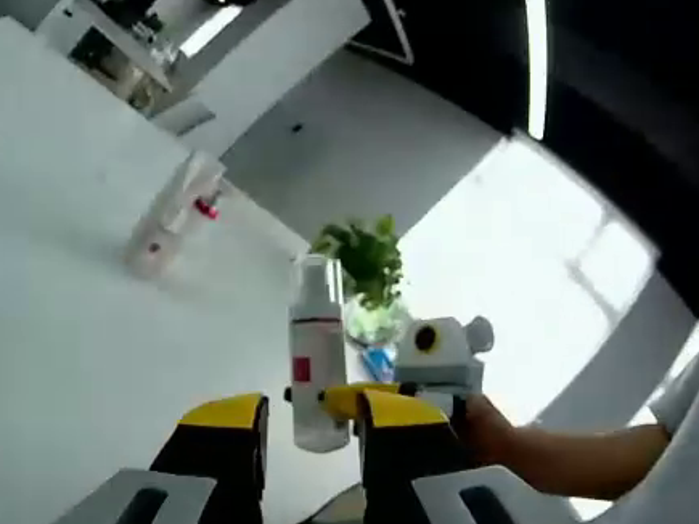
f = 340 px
How far from the camera would you say the spot at pixel (x=513, y=23) is?
Answer: 1.94 m
How far from the camera would you say the spot at pixel (x=267, y=68) is?
Answer: 2.59 m
How far from the camera would you say the spot at pixel (x=410, y=169) is?
Answer: 2.89 m
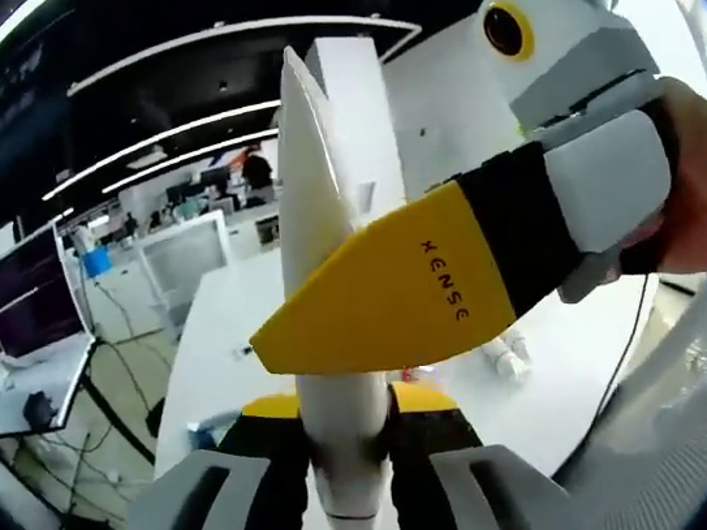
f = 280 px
How far from the camera would you say the spot at pixel (x=402, y=126) is?
Answer: 3.57 m
How far from the camera would you say the spot at pixel (x=456, y=35) is?
Answer: 2.14 m
How far from the camera would you say the spot at pixel (x=279, y=56) is?
Answer: 2.73 m
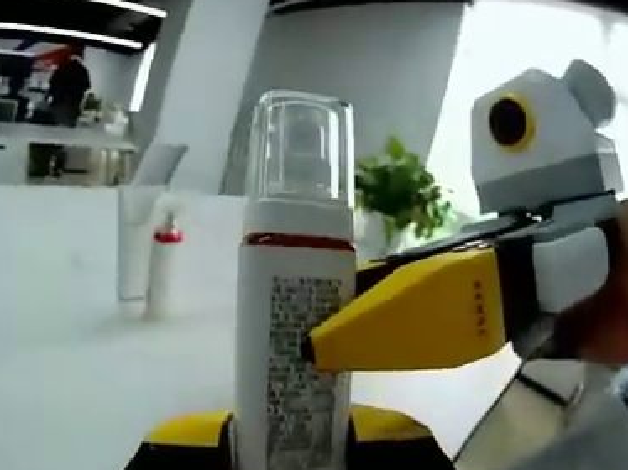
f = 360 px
How far from the camera would you say the spot at pixel (x=113, y=141) is?
Answer: 2.46 m
How far from the camera would you say the spot at pixel (x=425, y=361) is?
Answer: 0.07 m
How far from the camera would you say the spot at pixel (x=235, y=14) is?
Answer: 2.63 m
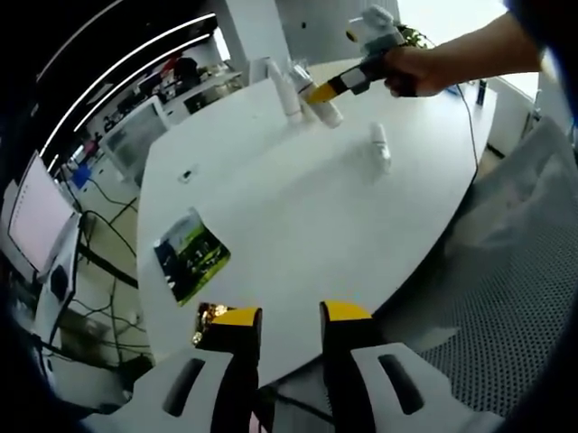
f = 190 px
How far from the camera would you say the spot at pixel (x=172, y=250) is?
Answer: 0.28 m
How far from the camera would you say the spot at pixel (x=279, y=169) is?
Answer: 0.35 m
How far from the camera would you say the spot at pixel (x=228, y=325) is?
Answer: 0.08 m
